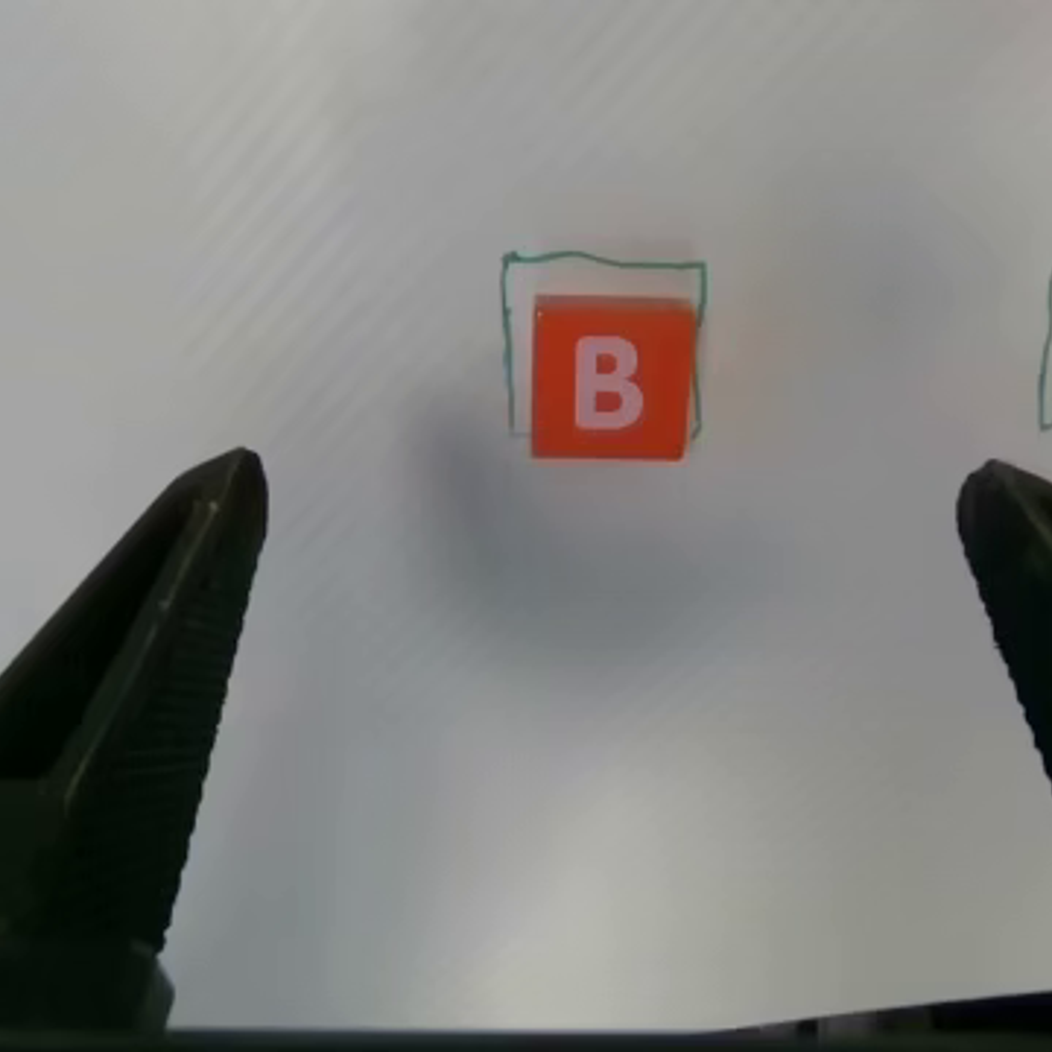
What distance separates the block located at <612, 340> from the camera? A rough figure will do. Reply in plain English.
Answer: The depth of the block located at <612, 340> is 7 in.
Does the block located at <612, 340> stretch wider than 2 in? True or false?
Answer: false
